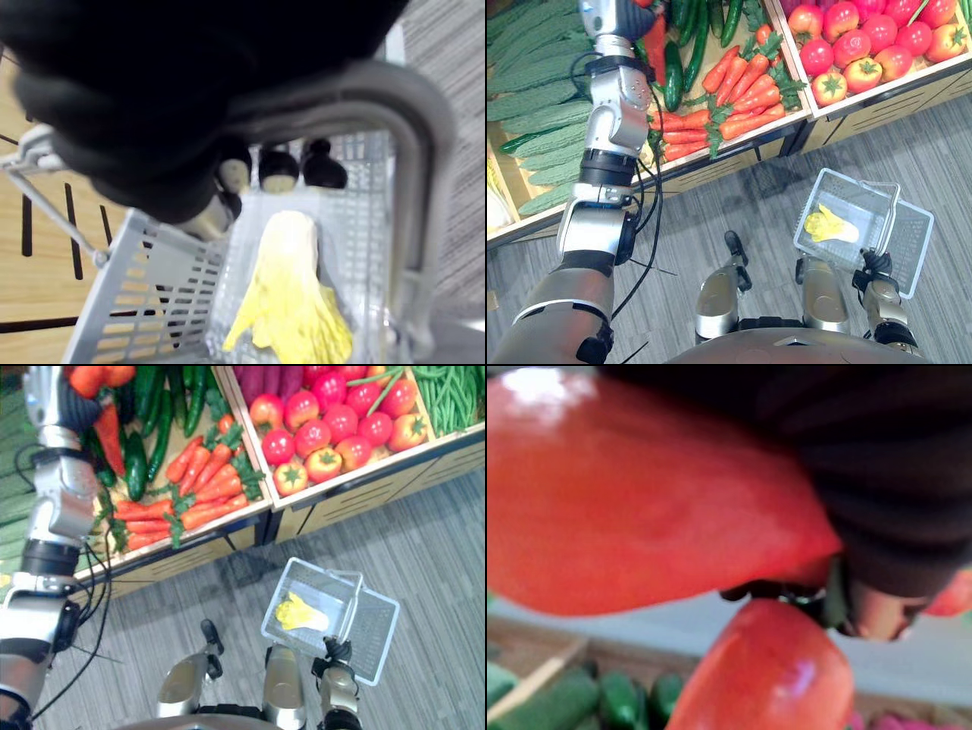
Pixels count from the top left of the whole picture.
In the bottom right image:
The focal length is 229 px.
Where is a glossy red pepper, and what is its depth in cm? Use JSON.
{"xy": [639, 502], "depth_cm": 6.4}
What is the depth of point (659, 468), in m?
0.062
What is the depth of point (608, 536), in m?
0.064
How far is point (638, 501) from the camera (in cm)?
6.4
